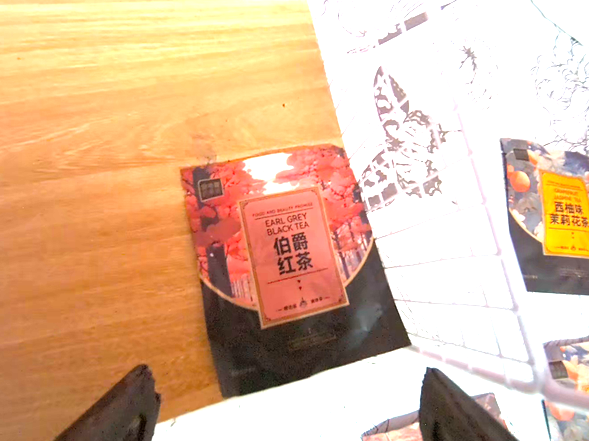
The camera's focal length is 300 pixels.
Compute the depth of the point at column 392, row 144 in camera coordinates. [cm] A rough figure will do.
about 17 cm
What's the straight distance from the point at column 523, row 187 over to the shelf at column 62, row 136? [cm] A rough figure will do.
about 24 cm
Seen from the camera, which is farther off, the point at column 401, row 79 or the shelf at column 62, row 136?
the point at column 401, row 79
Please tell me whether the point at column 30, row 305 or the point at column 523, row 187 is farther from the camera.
the point at column 523, row 187
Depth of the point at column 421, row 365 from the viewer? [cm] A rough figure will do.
about 15 cm
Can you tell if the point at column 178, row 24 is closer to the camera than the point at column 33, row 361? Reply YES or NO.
NO
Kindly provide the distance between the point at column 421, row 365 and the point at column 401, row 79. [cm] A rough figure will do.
about 15 cm
